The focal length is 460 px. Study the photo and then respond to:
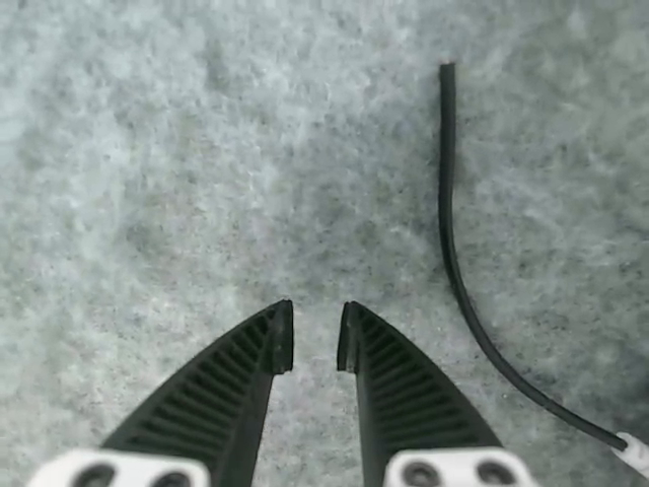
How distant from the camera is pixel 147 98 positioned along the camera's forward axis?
12.3cm

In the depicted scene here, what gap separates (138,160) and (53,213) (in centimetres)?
3.0

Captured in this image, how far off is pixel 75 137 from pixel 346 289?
86 mm

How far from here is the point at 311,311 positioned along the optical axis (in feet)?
0.452

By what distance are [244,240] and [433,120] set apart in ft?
0.204

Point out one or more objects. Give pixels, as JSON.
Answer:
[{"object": "black cable", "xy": [446, 229]}]

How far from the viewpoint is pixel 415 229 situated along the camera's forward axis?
0.430 ft

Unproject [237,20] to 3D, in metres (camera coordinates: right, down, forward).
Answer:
(-0.021, -0.056, 0.118)

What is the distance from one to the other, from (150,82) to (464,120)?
84mm

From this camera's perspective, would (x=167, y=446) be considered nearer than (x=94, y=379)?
Yes

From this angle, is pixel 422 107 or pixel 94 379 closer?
pixel 422 107

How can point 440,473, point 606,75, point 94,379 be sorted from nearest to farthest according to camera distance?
point 440,473 < point 606,75 < point 94,379

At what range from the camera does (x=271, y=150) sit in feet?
0.415

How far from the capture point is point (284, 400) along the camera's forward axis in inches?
5.72

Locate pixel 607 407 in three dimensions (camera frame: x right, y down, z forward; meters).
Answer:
(0.090, 0.052, 0.143)

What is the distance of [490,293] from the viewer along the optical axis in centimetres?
13.5

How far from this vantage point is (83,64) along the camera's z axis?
0.399ft

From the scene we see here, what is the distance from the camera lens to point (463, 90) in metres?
0.122
